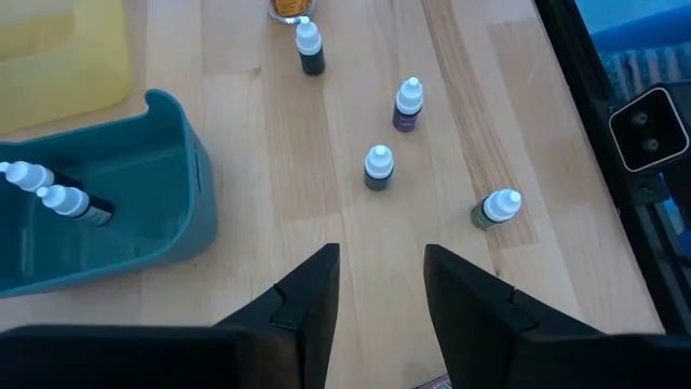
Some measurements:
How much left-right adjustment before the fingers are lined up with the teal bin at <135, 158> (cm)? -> 16.8 centimetres to the left
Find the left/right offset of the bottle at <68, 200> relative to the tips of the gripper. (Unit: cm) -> 18.1 centimetres to the left
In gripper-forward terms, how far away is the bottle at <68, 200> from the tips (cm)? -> 10.1 centimetres
